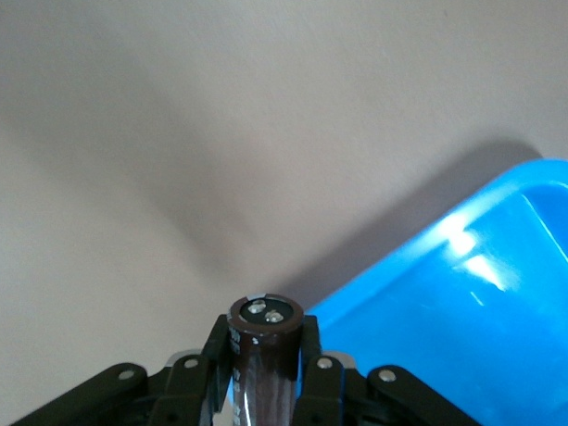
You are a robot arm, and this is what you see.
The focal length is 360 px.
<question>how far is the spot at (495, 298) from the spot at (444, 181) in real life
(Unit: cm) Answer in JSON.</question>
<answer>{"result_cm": 9.0}</answer>
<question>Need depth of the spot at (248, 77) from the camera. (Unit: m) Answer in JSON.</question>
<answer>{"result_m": 0.217}</answer>
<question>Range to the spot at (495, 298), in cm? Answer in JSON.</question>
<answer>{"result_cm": 24.0}</answer>
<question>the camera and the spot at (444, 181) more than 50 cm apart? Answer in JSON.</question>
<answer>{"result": false}</answer>
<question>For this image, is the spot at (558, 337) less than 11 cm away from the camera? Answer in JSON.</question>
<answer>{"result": false}</answer>
